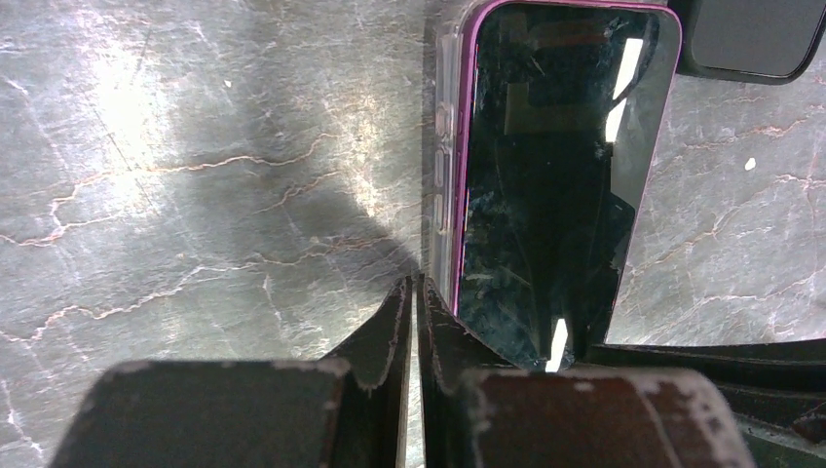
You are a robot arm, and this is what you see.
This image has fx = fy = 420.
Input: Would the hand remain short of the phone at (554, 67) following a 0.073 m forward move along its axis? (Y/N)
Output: N.
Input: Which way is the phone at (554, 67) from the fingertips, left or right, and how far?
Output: 0.042 m right.
